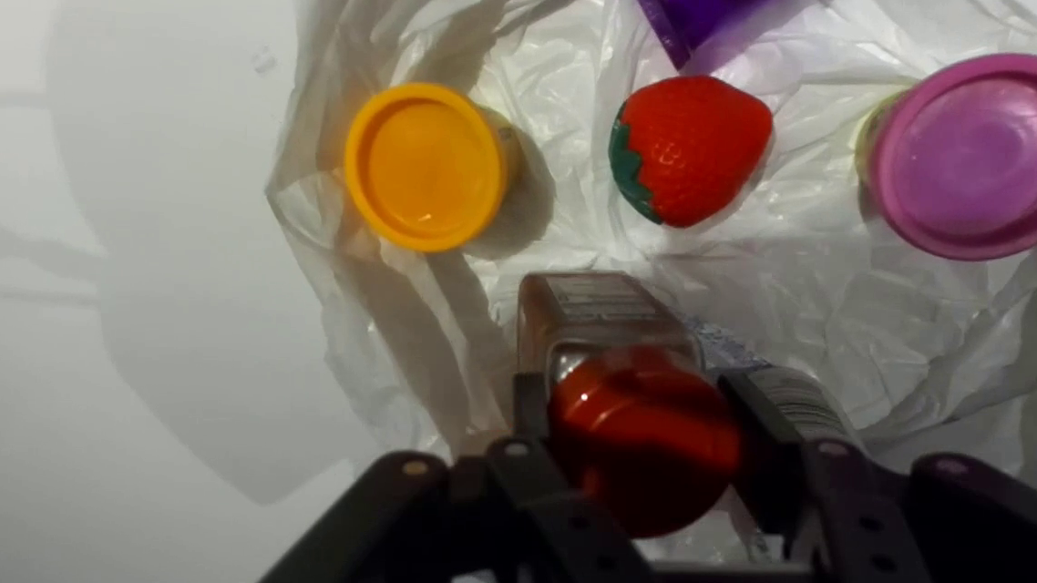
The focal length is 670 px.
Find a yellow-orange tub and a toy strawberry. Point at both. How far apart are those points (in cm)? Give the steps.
Yellow-orange tub: pixel (425, 168), depth: about 20.7 cm
Toy strawberry: pixel (692, 150), depth: about 19.8 cm
Difference across the image: about 8.0 cm
Depth difference = 20.7 - 19.8 = 0.9 cm
Straight-line distance = sqrt(difference across the image^2 + depth difference^2) = sqrt(8.0^2 + 0.9^2) = 8.1 cm
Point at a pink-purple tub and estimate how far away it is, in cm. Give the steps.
Location: (980, 158)
Edges: (978, 57), (978, 260)
Size in pixels = 260 - 57 = 203 px
Physical size: about 5.1 cm
Depth = focal length * physical size / size in pixels = 670 * 5.1 / 203 = 16.8 cm
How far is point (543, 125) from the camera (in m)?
0.241
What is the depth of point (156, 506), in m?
0.362
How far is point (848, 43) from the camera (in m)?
0.210
